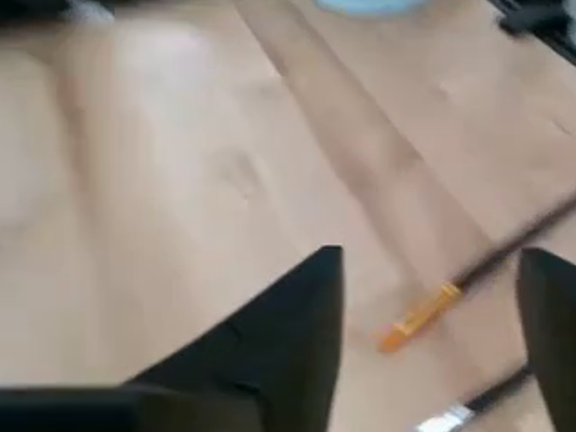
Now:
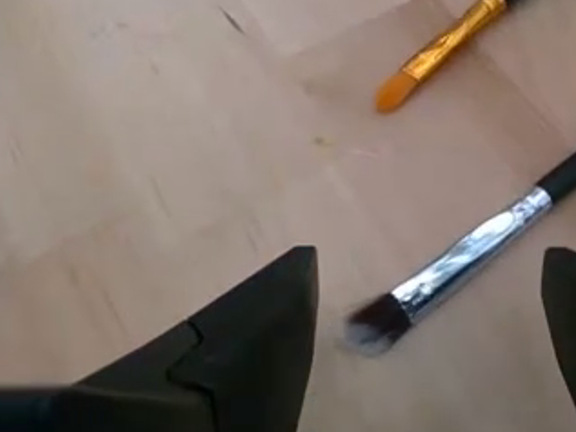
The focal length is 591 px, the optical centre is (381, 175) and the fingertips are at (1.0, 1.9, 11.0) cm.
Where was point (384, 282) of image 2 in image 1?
out of view
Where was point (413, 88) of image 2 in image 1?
[403, 340]
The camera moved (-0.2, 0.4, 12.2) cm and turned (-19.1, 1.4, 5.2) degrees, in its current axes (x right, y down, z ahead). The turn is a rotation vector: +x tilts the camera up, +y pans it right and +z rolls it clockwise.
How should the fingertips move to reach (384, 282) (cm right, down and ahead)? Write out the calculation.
Match in image 1: out of view, so can't triangulate
Depth by eye: about 12.6 cm
Right of the camera = (x - centre x) * depth / focal length = (384 - 381) * 12.6 / 591 = 0.1 cm
Down from the camera = (y - centre y) * depth / focal length = (282 - 175) * 12.6 / 591 = 2.3 cm
Offset = (right, down, depth) - fingertips = (0.1, 2.3, 12.6) - (1.0, 1.9, 11.0) = (-0.9, 0.4, 1.6) cm
Is that point where the fingertips would close? maybe
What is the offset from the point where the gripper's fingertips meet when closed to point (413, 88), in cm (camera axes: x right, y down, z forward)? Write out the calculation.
Match in image 1: (403, 340)
Lens distortion: small
Corrected for the turn = (403, 340) rotated by (19.1, -1.4, -5.2) degrees = (393, 137)
Shift in y = 137 - 88 = 49 px
Pixels from centre = 137 - 175 = -38 px
Depth = (focal length * move down - pixels from centre * move ahead) / shift = (591 * 0.4 - (-38) * 12.2) / 49 = (236.4 - (-463.6)) / 49 = 700 / 49 = 14.3 cm
Right of the camera = (x - centre x) * depth / focal length = (413 - 381) * 14.3 / 591 = 0.8 cm
Down from the camera = (y - centre y) * depth / focal length = (88 - 175) * 14.3 / 591 = -2.1 cm
Offset = (right, down, depth) - fingertips = (0.8, -2.1, 14.3) - (1.0, 1.9, 11.0) = (-0.2, -4.0, 3.3) cm
Is that point where the fingertips would close? no
